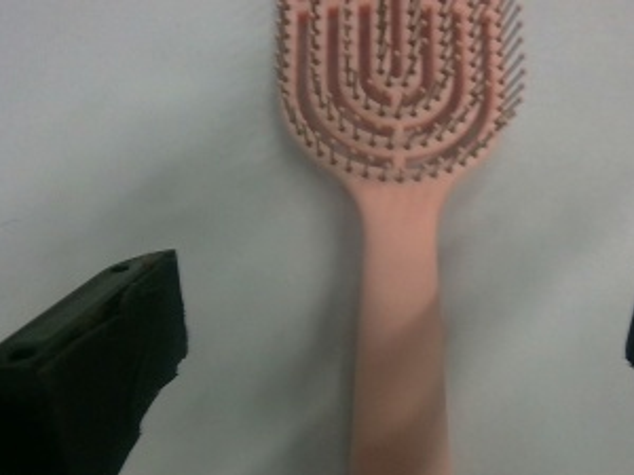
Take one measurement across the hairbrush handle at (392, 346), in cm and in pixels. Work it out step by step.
Actual size ~ 2.3 cm
Edge pixels: (358, 346), (442, 346)
Size in pixels = 442 - 358 = 84 px
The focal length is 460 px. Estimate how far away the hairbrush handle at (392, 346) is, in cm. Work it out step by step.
Distance = focal length * actual size / size in pixels = 460 * 2.3 / 84 = 12.6 cm
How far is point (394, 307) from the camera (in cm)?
12.5
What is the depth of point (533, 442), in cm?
14.6
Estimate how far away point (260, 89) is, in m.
0.149
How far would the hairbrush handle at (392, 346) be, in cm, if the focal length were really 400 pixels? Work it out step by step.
Distance = focal length * actual size / size in pixels = 400 * 2.3 / 84 = 11.0 cm
